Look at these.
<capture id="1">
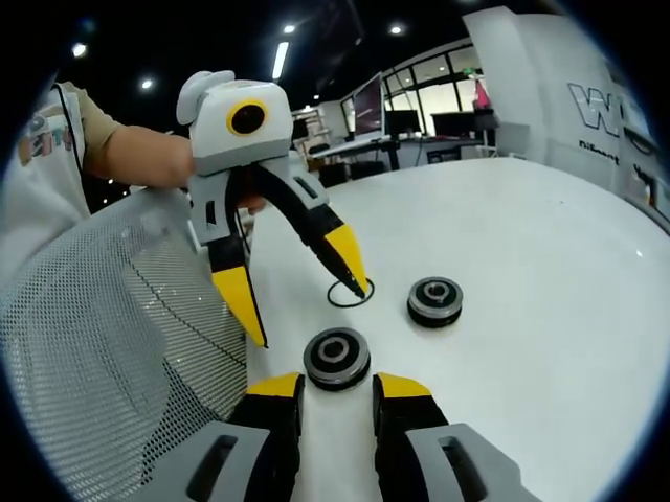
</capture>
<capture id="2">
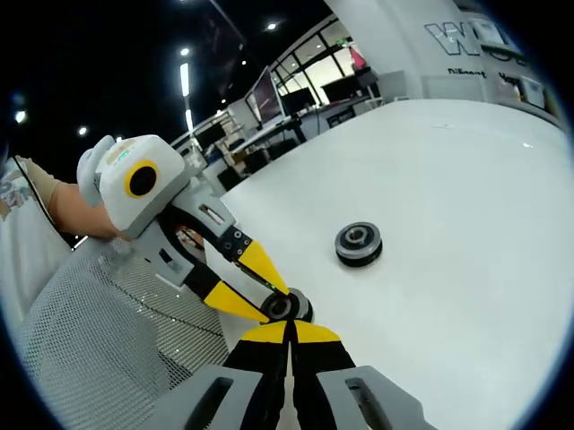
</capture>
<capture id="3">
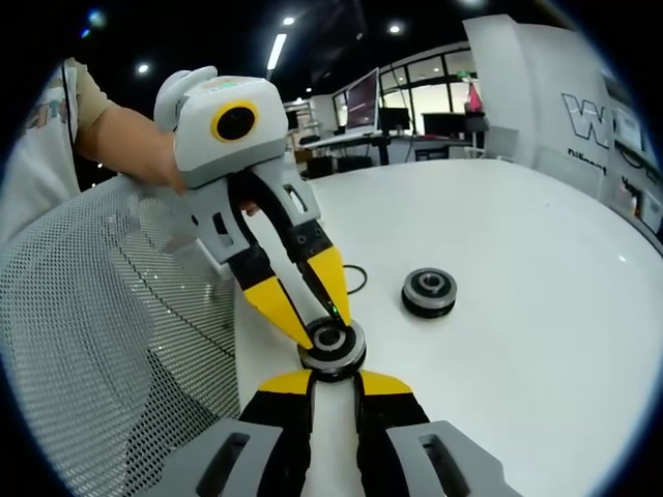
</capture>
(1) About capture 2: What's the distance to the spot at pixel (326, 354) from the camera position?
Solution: The spot at pixel (326, 354) appears at a camera distance of 6.8 centimetres.
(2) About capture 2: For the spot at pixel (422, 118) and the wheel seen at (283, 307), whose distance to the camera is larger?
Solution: Between the spot at pixel (422, 118) and the wheel seen at (283, 307), the more distant from the lens is the spot at pixel (422, 118).
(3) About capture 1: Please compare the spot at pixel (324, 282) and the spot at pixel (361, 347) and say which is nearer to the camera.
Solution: Of the spot at pixel (324, 282) and the spot at pixel (361, 347), the one in front from the camera's view is the spot at pixel (361, 347).
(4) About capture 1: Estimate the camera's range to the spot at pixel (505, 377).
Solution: The spot at pixel (505, 377) sits 9.5 centimetres from the camera.
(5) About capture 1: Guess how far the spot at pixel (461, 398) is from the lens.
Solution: The distance from the camera to the spot at pixel (461, 398) is 9.7 centimetres.
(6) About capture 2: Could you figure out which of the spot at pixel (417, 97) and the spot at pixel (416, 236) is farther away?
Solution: Of the spot at pixel (417, 97) and the spot at pixel (416, 236), the one sitting further away is the spot at pixel (417, 97).
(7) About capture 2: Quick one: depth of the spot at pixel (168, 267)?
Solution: The spot at pixel (168, 267) appears at a camera distance of 11.8 centimetres.
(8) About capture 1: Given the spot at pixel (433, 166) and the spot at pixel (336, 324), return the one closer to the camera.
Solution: Looking at the spot at pixel (433, 166) and the spot at pixel (336, 324), the camera sits closer to the spot at pixel (336, 324).
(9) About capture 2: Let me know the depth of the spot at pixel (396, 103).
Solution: The distance from the camera to the spot at pixel (396, 103) is 73.6 centimetres.
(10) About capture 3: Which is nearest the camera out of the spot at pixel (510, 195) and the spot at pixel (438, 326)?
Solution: Depth-wise, of the spot at pixel (510, 195) and the spot at pixel (438, 326), the nearer is the spot at pixel (438, 326).
